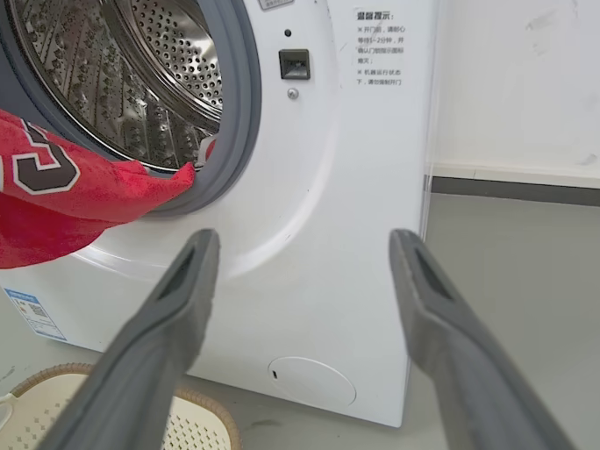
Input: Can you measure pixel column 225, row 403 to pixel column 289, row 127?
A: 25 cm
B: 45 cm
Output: B: 45 cm
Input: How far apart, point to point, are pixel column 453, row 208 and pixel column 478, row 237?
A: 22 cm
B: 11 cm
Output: B: 11 cm
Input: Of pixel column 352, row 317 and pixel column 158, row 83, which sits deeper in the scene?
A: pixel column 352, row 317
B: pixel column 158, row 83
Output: B: pixel column 158, row 83
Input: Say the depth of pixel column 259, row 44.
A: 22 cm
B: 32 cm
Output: B: 32 cm
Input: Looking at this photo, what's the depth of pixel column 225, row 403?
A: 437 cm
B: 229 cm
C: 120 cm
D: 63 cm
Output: D: 63 cm
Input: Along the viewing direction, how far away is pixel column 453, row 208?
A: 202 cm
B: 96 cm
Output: B: 96 cm
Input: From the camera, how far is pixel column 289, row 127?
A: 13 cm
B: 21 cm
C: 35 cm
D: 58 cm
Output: C: 35 cm
